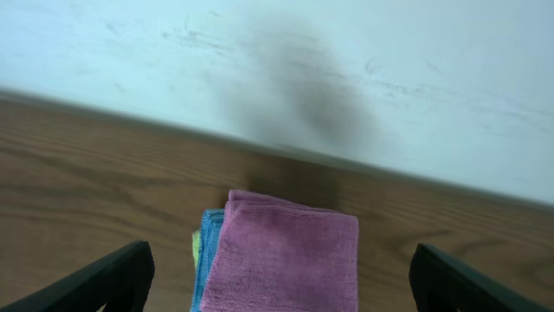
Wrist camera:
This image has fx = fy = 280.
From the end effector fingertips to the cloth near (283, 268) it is 19.9 cm.
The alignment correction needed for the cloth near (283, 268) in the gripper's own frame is 0.5 cm right and 15.0 cm down.
